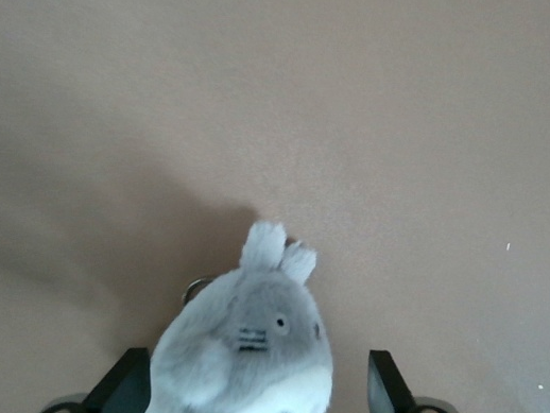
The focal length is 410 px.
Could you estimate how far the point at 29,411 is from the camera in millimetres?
195

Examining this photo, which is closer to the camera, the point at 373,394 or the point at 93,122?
the point at 373,394

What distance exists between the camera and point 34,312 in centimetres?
18.7

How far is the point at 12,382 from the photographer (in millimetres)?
191

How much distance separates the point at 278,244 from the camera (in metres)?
0.20

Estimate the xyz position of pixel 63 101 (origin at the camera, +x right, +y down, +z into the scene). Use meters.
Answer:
(-0.087, -0.043, 0.172)

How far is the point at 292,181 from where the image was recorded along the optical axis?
0.680 ft

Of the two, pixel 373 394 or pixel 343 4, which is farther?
pixel 343 4

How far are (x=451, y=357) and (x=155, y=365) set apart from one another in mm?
201

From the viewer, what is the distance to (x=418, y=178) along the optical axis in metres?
0.23

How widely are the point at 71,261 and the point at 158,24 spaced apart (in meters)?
0.11

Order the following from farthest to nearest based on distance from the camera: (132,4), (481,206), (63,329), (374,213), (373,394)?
(481,206)
(374,213)
(63,329)
(132,4)
(373,394)

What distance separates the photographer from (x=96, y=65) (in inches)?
6.77

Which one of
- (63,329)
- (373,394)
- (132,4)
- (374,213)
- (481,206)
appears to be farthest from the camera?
(481,206)

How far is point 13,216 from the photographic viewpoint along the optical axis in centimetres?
17.6

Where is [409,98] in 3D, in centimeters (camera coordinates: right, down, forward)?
(7.0, -5.7, 21.5)

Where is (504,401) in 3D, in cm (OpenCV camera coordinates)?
(17.0, 14.5, 29.3)

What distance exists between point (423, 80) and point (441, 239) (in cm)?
9.2

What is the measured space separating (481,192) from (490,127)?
3.8 centimetres

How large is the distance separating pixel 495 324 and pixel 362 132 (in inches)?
6.63

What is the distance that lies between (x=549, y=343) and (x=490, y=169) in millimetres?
153

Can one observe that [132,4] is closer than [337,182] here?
Yes

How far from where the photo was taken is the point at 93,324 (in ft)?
0.64
